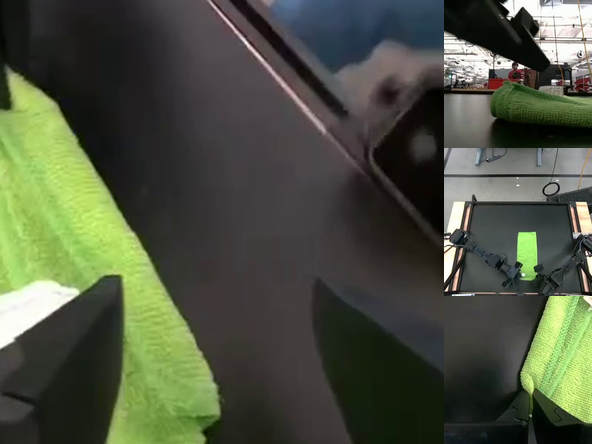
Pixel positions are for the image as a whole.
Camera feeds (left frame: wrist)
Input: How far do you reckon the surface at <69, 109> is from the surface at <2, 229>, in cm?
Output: 5.0
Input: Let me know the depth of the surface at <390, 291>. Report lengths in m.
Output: 0.161
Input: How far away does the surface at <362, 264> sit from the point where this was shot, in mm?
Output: 163
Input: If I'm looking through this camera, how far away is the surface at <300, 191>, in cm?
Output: 17.2
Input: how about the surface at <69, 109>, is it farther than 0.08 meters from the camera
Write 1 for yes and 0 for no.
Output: 1
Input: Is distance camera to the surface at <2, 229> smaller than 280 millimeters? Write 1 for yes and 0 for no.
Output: 1
